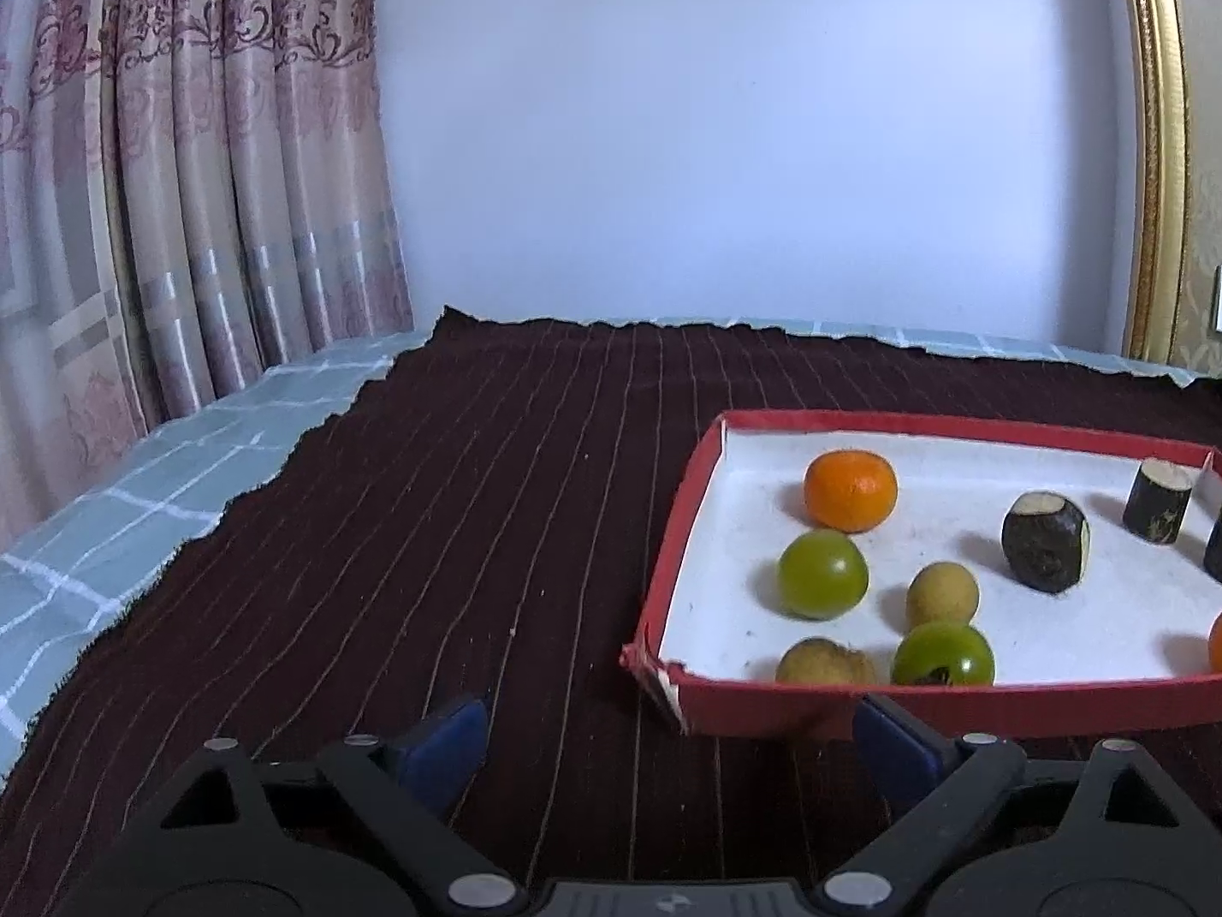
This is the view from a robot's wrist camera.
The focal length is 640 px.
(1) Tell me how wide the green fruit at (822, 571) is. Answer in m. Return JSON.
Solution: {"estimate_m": 0.034}
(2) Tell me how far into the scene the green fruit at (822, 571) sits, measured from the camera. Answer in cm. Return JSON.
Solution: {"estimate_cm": 22.8}
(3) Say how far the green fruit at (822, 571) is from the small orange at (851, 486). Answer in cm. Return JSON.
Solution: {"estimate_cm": 6.5}
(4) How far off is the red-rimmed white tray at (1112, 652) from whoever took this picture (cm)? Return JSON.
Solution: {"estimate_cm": 20.8}
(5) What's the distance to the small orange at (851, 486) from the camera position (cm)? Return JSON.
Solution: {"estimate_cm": 27.6}
